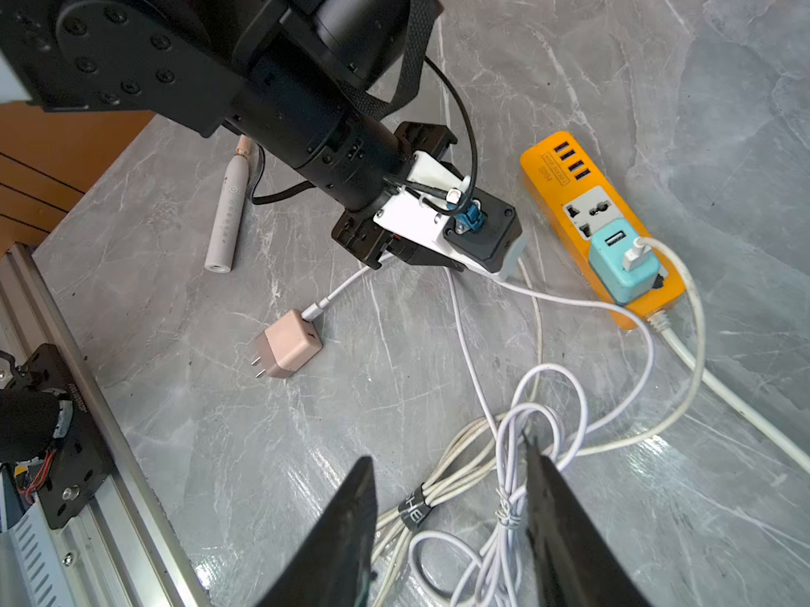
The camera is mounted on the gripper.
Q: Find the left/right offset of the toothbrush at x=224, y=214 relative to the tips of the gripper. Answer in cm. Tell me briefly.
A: That's 25.8 cm to the left.
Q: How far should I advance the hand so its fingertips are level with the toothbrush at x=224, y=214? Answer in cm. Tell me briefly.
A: It's 33.5 cm.
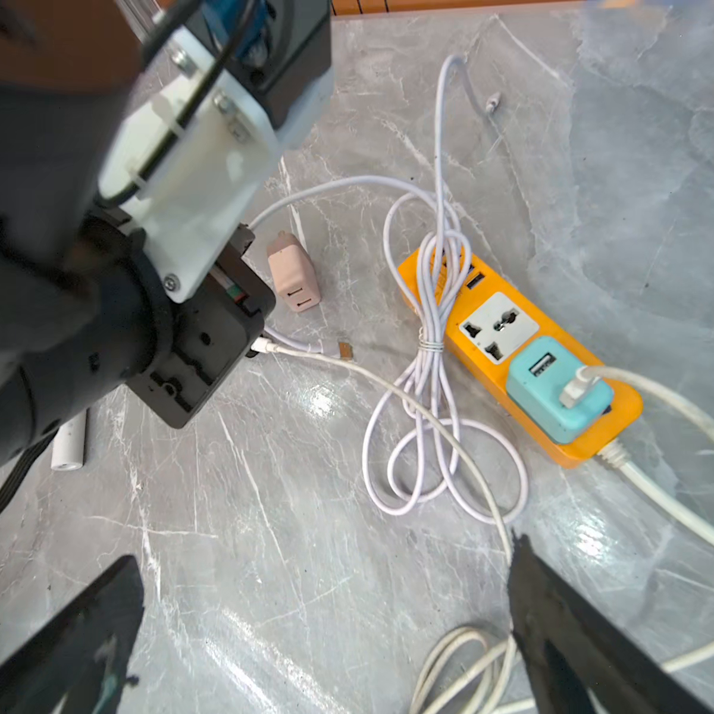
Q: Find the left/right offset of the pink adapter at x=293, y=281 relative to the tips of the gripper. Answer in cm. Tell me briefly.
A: That's 2.9 cm to the left.
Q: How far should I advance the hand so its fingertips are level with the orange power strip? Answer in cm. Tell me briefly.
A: It's 18.6 cm.
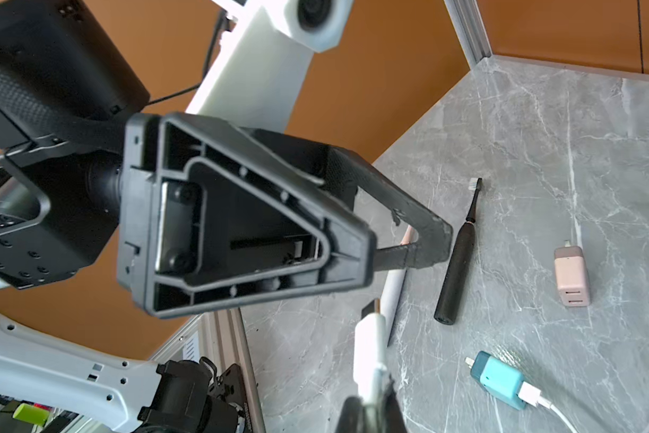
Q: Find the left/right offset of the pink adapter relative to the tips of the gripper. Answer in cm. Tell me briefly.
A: That's 19.8 cm to the right.
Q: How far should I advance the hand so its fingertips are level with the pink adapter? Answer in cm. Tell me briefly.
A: It's 23.1 cm.
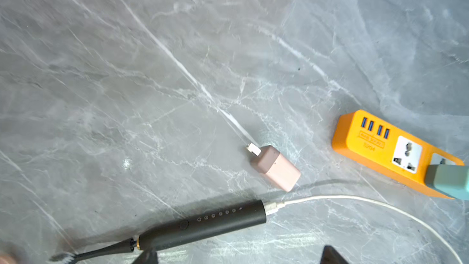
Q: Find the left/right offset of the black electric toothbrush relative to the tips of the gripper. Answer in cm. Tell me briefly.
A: That's 3.7 cm to the left.
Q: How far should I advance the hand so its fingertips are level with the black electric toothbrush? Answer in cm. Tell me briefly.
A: It's 10.2 cm.
